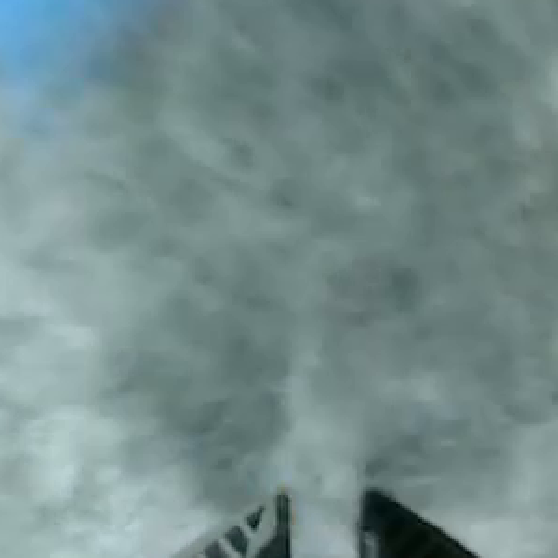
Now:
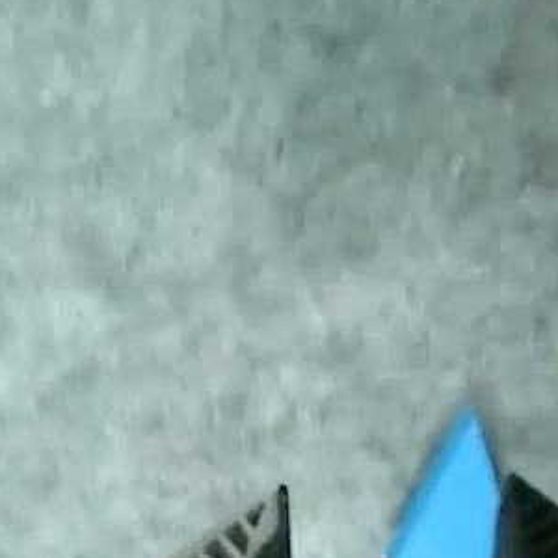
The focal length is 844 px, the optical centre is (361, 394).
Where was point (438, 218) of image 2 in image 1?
[221, 161]
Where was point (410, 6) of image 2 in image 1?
out of view
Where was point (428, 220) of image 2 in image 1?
[208, 166]
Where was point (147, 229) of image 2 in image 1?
out of view
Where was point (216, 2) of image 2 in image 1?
out of view
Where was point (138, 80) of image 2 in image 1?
out of view
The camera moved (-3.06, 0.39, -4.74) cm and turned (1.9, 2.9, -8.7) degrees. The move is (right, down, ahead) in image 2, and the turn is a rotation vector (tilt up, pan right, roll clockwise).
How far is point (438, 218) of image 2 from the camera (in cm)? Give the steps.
Same point in image 1: (221, 161)
Lens distortion: small
Without the rotation = (221, 161) rotated by (-1.9, -2.9, 8.7) degrees = (213, 167)
Shift in x = 213 - 438 = -225 px
Pixels from centre = 213 - 361 = -148 px
Depth = (focal length * move right - pixels from centre * move ahead) / shift = (844 * (-3.06) - (-148) * (-4.74)) / (-225) = (-2582.64 - 701.52) / (-225) = -3284.16 / (-225) = 14.6 cm
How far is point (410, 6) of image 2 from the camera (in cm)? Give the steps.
Same point in image 1: out of view, so can't triangulate
Depth by eye ≈ 13.5 cm
